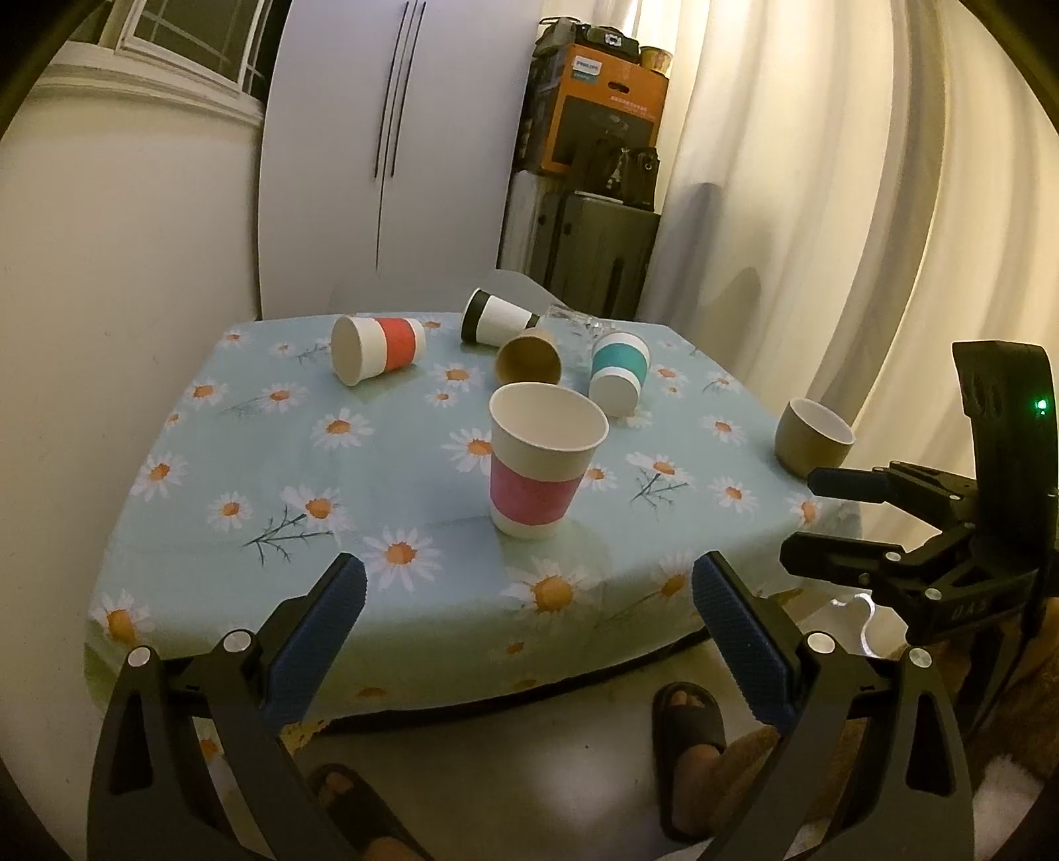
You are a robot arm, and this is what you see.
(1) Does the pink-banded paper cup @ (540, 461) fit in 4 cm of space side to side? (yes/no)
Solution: no
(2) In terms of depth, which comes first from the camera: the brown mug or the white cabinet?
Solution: brown mug
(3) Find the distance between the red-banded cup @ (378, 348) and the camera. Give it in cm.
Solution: 38.8
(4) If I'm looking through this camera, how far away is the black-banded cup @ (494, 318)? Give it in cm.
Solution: 49.6
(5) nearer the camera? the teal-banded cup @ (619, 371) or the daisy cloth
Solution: daisy cloth
